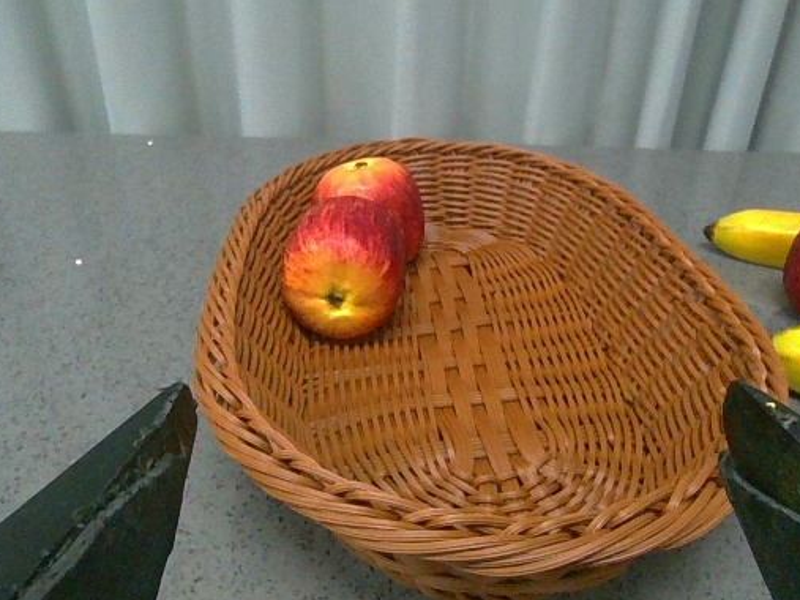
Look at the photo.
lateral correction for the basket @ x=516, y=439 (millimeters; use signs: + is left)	-47
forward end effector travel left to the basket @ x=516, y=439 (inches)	4.9
